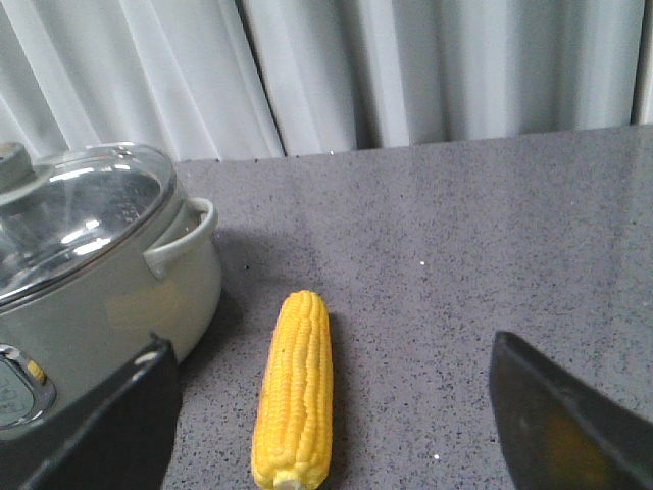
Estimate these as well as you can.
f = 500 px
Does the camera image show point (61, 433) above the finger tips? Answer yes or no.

no

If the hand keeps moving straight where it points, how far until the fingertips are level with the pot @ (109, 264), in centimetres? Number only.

20.9

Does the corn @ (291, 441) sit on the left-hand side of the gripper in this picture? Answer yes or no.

yes

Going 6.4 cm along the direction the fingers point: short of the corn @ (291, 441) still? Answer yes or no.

yes

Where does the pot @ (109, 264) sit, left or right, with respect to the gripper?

left

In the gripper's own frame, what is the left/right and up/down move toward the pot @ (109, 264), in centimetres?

left 14.4, then down 6.5

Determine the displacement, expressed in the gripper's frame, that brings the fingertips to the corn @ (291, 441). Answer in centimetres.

left 2.2, then down 14.4, then forward 13.2

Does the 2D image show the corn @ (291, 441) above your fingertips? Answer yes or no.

no

